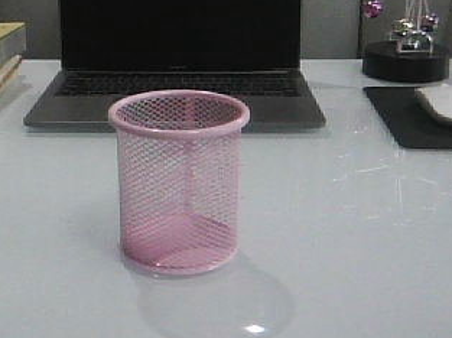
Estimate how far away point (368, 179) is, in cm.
59.8
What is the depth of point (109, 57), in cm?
89.4
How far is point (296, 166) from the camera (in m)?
0.634
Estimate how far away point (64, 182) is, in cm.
60.6
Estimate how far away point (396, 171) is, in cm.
61.9
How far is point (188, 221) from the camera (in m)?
0.438
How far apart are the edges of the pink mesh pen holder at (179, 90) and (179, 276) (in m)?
0.130
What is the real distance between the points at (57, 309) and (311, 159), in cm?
30.9
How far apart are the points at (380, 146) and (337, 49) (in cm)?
49.5
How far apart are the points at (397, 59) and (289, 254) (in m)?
0.473
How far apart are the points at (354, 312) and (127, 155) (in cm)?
16.6
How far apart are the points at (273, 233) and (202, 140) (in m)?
0.127
